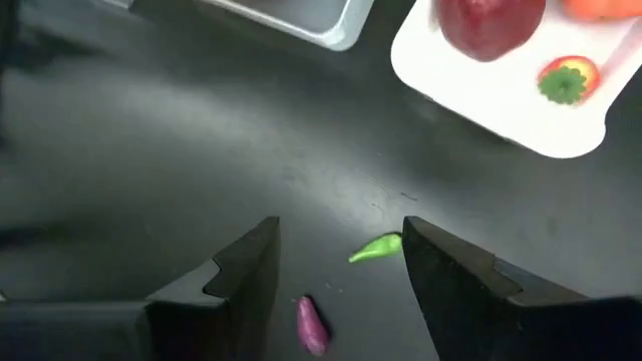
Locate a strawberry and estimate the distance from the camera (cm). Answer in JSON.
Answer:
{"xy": [568, 79], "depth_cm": 22.9}

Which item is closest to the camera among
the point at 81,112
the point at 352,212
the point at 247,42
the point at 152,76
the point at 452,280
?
the point at 452,280

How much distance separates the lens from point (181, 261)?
1.349ft

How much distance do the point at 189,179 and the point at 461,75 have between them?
31.7 cm

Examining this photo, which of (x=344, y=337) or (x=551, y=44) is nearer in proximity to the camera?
(x=551, y=44)

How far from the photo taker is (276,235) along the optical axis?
0.313ft

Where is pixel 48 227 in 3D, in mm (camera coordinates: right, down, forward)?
(-422, 73, 504)

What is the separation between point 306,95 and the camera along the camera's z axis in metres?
0.34

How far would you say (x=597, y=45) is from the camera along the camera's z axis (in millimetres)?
236

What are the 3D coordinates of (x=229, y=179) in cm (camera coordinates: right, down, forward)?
(-10.4, 0.0, 37.7)

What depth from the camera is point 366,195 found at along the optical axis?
0.32 metres

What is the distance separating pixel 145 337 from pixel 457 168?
0.29 meters

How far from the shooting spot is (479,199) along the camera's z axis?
28.5cm

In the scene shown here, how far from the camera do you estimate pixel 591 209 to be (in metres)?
0.26

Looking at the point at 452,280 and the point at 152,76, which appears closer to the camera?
the point at 452,280

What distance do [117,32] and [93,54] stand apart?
5.3cm

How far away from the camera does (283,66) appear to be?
343 mm

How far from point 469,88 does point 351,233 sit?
0.17 m
